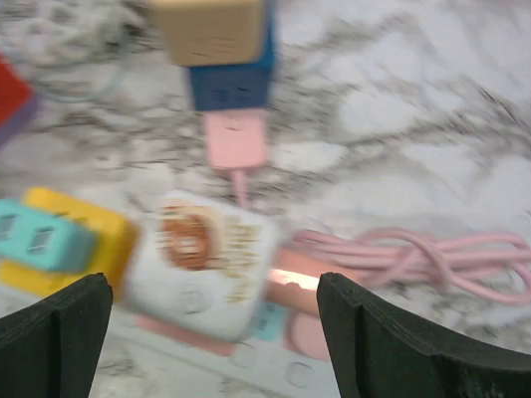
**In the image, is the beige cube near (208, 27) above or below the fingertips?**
above

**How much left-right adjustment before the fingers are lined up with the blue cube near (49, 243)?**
left by 7.5 cm

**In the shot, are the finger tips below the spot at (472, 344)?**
no

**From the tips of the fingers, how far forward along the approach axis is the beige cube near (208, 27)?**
roughly 12.8 cm

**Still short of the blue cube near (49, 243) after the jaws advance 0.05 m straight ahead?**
no

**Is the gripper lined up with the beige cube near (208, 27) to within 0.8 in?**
no

